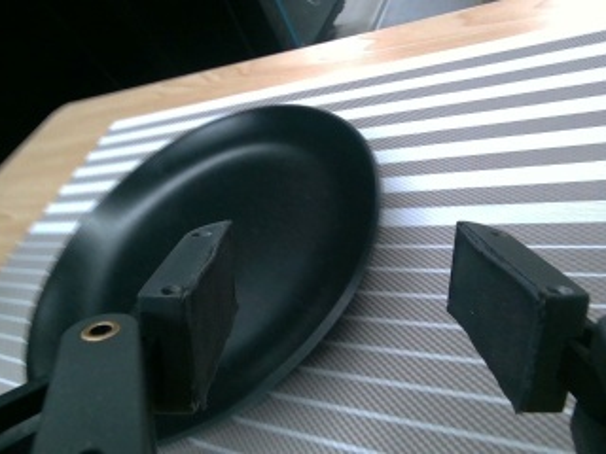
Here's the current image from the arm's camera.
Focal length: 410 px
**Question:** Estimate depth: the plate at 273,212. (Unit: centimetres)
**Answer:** 23.7 cm.

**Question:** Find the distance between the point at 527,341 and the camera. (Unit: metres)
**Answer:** 0.072 m.

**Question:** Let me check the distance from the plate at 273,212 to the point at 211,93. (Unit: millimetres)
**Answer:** 208 mm.

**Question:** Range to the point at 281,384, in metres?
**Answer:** 0.176 m.

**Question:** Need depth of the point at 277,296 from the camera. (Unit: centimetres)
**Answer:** 20.3 cm.

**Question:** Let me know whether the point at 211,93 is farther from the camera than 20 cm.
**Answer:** Yes.

